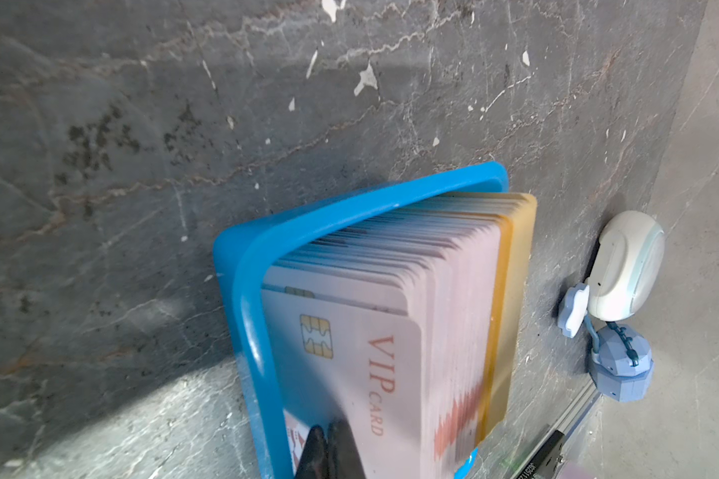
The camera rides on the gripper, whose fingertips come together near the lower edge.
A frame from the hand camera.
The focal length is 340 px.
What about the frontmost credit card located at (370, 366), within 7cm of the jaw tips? yes
